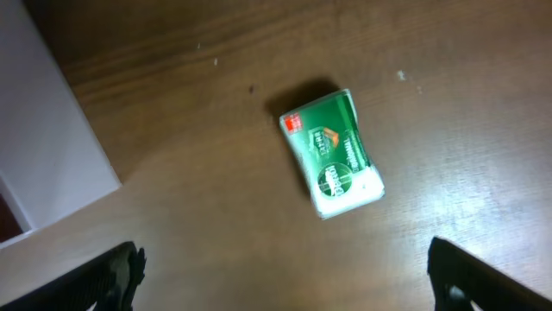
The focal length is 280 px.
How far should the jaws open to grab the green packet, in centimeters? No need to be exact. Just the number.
5

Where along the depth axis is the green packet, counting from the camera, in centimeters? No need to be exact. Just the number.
21

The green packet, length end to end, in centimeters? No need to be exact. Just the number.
9

